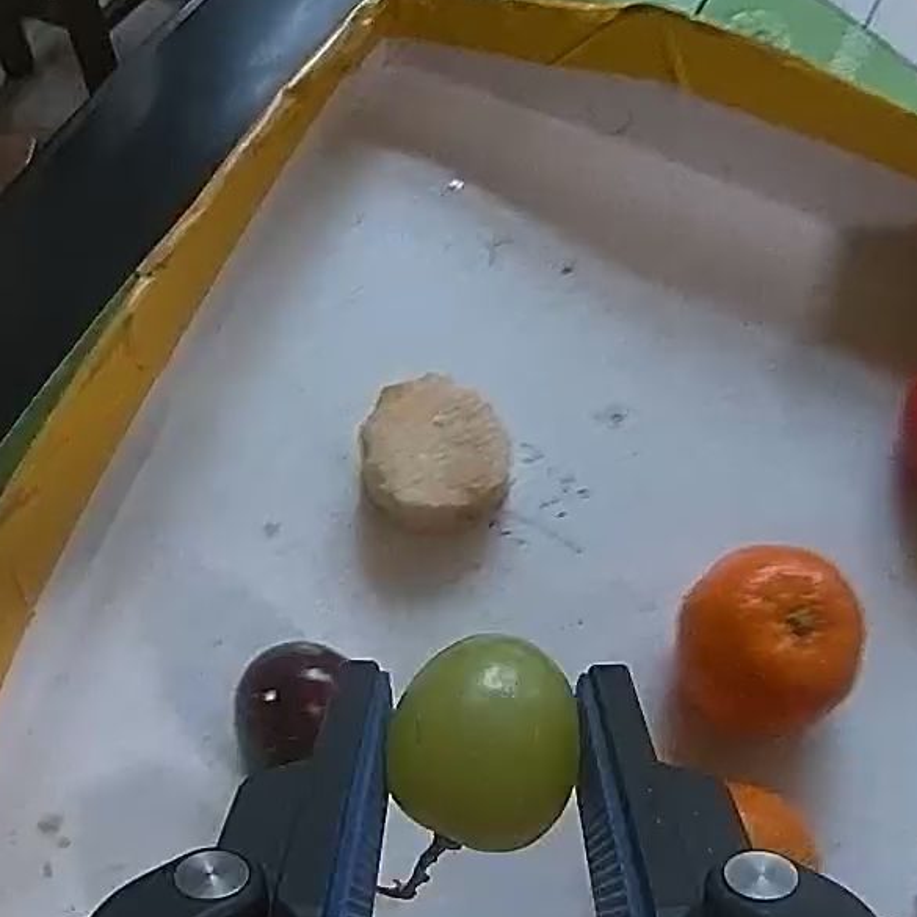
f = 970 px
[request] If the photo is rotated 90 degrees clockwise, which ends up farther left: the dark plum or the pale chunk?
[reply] the dark plum
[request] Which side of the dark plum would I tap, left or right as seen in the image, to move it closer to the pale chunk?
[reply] left
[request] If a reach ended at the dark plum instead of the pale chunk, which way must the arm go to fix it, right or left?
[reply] right
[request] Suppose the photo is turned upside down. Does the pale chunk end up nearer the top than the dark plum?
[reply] no
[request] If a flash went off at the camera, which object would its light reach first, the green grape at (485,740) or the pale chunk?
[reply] the green grape
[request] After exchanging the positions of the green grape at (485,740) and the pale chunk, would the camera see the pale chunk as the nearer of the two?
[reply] yes
